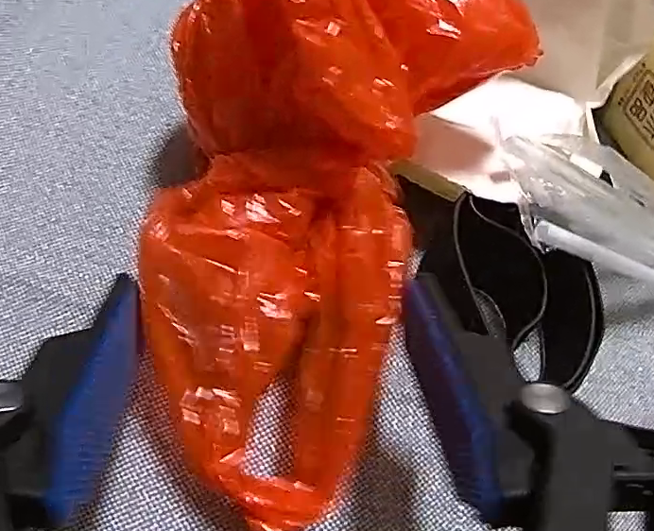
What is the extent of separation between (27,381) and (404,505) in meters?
0.090

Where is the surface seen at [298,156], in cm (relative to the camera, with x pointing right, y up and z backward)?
(-0.6, 2.4, -12.5)

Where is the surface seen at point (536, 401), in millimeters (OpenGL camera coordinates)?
(31, -21, -82)

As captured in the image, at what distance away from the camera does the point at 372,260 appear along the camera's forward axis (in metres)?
0.119

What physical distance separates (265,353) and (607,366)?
4.32 inches

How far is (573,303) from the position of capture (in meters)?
0.145

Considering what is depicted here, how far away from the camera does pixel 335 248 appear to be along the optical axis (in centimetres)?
12.1

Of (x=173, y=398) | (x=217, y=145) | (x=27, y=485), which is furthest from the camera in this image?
(x=217, y=145)

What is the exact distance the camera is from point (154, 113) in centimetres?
17.5

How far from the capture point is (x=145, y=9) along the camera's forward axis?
19.9 cm

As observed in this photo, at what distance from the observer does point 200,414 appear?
108 millimetres

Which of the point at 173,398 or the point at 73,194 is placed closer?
the point at 173,398

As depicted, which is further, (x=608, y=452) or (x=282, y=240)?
(x=282, y=240)

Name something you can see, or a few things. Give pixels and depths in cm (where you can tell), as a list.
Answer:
- black band (545,305)
- crumpled orange plastic bag (322,127): 11.8 cm
- clear plastic sleeve (616,217)

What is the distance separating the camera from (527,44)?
0.445ft

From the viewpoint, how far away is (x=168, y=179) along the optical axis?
0.163 m

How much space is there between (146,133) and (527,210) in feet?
0.374
